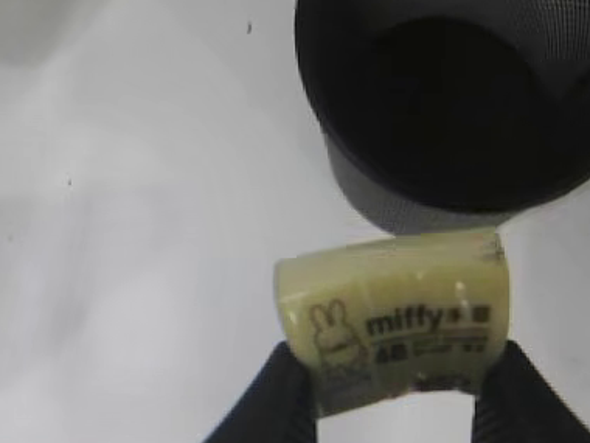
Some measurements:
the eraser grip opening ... 2.2 cm.
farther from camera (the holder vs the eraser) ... The holder.
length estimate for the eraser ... 3.1 cm.
